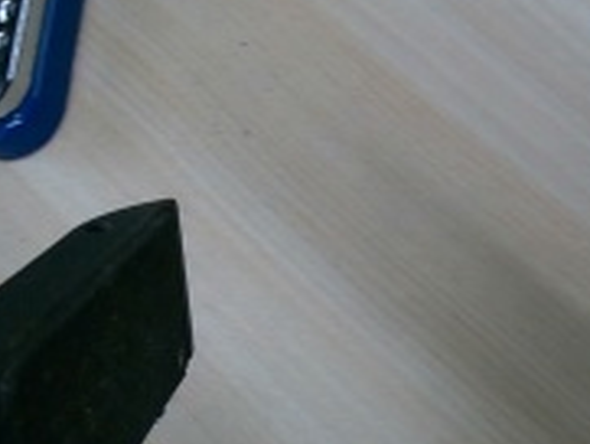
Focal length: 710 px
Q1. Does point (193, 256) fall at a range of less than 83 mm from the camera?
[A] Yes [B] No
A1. [B]

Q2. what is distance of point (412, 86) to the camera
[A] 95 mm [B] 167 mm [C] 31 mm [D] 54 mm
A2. [B]

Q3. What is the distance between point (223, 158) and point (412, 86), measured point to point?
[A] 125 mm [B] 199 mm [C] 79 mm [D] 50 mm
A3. [D]

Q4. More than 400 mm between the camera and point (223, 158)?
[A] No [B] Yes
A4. [A]

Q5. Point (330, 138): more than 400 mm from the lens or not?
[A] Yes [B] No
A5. [B]

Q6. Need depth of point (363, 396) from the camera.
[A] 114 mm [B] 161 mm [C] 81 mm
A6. [B]

